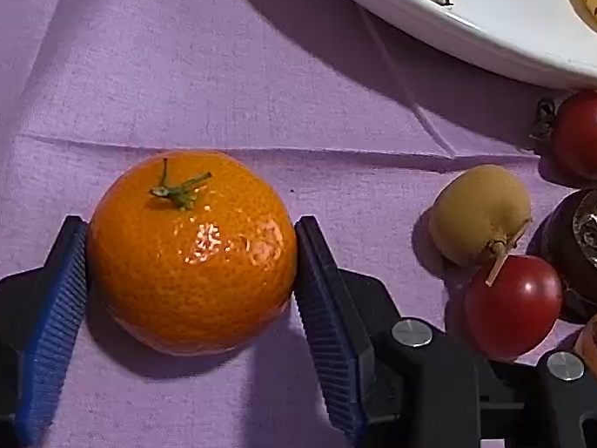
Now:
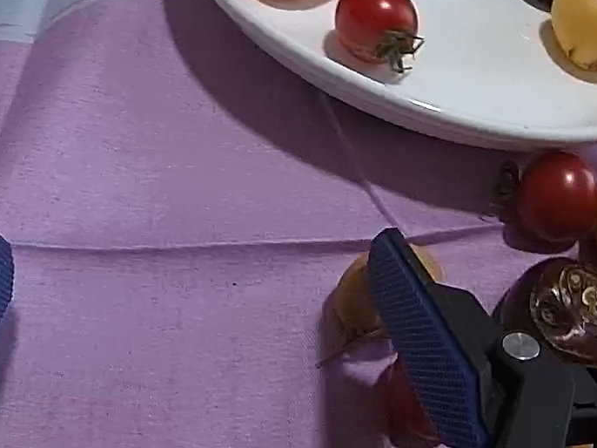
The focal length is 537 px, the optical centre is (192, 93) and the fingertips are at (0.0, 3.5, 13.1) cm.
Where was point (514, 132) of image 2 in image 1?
[559, 64]
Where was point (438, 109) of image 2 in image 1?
[492, 34]
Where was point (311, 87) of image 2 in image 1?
[362, 12]
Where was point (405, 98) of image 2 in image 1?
[462, 21]
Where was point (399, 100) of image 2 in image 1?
[456, 23]
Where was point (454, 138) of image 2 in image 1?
[499, 68]
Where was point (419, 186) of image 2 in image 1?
[464, 113]
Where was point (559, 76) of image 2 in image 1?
[586, 30]
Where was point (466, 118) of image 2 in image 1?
[516, 45]
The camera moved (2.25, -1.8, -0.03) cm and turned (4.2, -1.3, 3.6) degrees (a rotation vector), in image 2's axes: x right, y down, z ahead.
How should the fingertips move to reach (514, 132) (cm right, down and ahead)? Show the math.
Match in image 1: (559, 64)
Lens distortion: too large to triangulate
Estimated depth ~ 13.7 cm
Right of the camera ~ 9.5 cm
Down from the camera ~ 1.2 cm
From the fingertips = (right, down, depth) - fingertips = (9.5, 1.2, 13.7) - (0.0, 3.5, 13.1) = (9.5, -2.3, 0.6) cm
Between the fingers? no
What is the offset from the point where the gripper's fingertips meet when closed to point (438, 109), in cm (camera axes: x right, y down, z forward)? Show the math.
Match in image 1: (492, 34)
Lens distortion: too large to triangulate
Estimated depth ~ 14.4 cm
Right of the camera ~ 7.1 cm
Down from the camera ~ 0.5 cm
From the fingertips = (right, down, depth) - fingertips = (7.1, 0.5, 14.4) - (0.0, 3.5, 13.1) = (7.1, -3.0, 1.3) cm
Between the fingers? no
